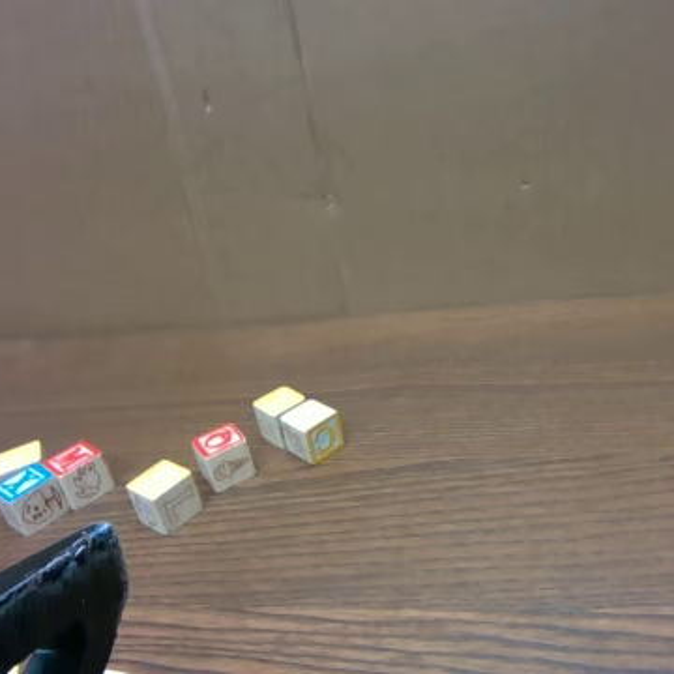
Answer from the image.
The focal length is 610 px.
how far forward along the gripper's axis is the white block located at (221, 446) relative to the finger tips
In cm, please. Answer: 26.7 cm ahead.
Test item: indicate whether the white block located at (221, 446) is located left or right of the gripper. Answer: The answer is left.
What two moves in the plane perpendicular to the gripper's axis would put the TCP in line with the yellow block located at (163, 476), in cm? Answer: You'd move 16.0 cm to the left and 17.0 cm down.
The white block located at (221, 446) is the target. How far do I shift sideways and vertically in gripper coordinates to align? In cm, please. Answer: Aligning the claw with the white block located at (221, 446) in the end effector's frame takes 13.1 cm to the left and 16.6 cm down.
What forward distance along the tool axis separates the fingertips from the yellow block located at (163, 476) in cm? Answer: Roughly 23.9 cm.
